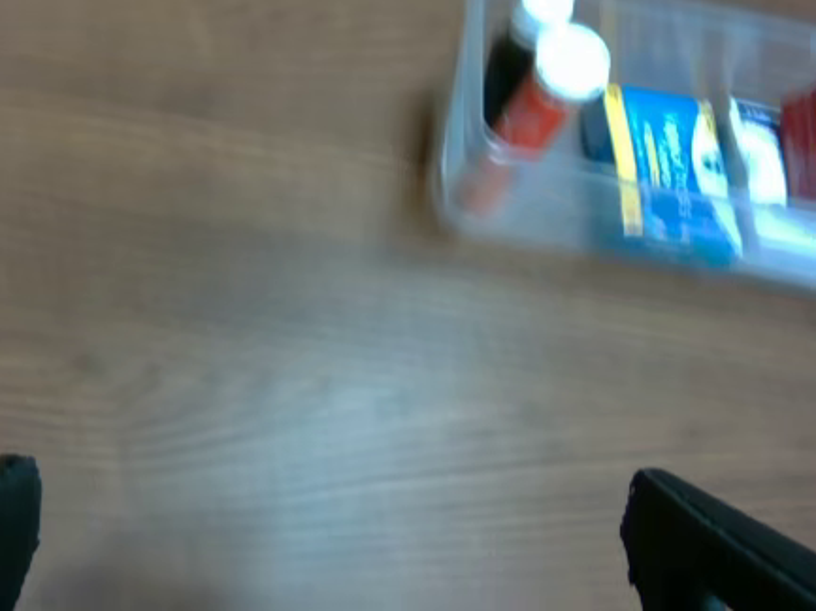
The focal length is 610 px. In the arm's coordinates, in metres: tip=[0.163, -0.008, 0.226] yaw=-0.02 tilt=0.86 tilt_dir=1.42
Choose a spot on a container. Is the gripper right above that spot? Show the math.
Container: pixel (698, 48)
Going straight down, the gripper lands at: (252, 514)
Offset right in the image ≈ 0.260 m
Offset up in the image ≈ 0.275 m
Image right, in the arm's axes = (cos(yaw), sin(yaw)) = (cos(-0.02), sin(-0.02)) = (1.000, -0.020)
Image up, in the arm's axes = (-sin(yaw), cos(yaw)) = (0.020, 1.000)
Move = offset right × image right + offset up × image up = 0.260 × (1.000, -0.020) + 0.275 × (0.020, 1.000) = (0.266, 0.270) m
Target = tip + move = (0.163, -0.008) + (0.266, 0.270) = (0.429, 0.262) m
Length of the move = √(0.266² + 0.270²) = 0.379 m
Lined up (within 0.02 m)? 0.379 ≥ 0.02, so no
